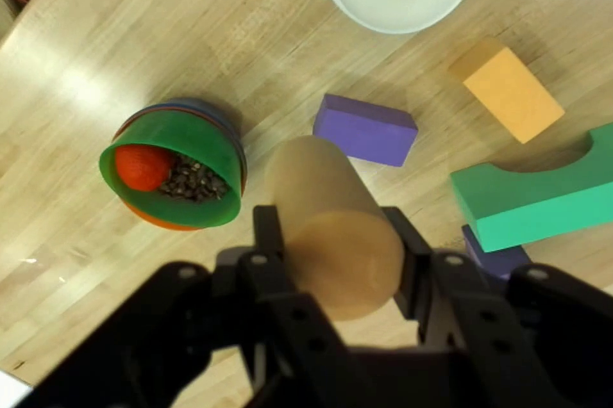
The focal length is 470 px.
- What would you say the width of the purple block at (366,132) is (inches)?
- approx. 1.9 in
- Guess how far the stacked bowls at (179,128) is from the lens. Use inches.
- approx. 13.6 in
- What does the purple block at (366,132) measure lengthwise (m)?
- approx. 0.081 m
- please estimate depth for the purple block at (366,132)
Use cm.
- approx. 38.0 cm
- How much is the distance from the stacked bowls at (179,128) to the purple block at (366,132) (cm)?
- approx. 15.0 cm
